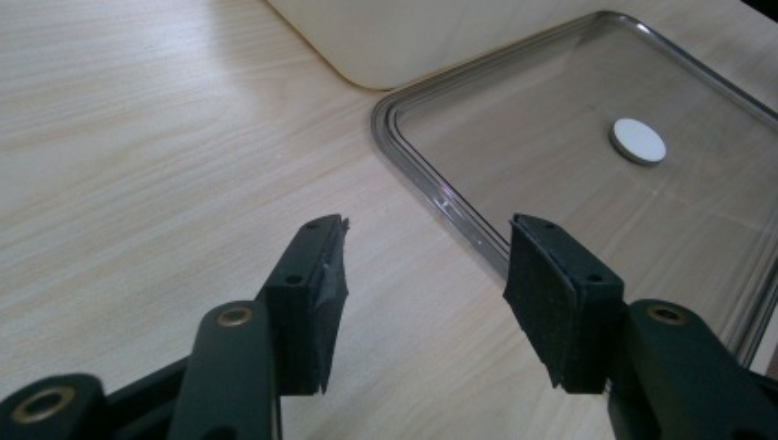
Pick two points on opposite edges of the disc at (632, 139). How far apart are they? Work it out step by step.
True span ≈ 3.6 cm
Edge pixels: (612, 129), (664, 155)
Apparent span = √((664 - 612)² + (155 - 129)²) = 58 px
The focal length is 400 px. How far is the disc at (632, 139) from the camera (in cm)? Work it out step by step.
Distance from the camera = focal length · true span / apparent span = 400 · 3.6 / 58 = 24.8 cm
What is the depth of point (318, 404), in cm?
13.4
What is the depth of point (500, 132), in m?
0.230
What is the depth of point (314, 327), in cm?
7.5
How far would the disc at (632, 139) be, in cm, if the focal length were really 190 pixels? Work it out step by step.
Distance from the camera = focal length · true span / apparent span = 190 · 3.6 / 58 = 11.8 cm
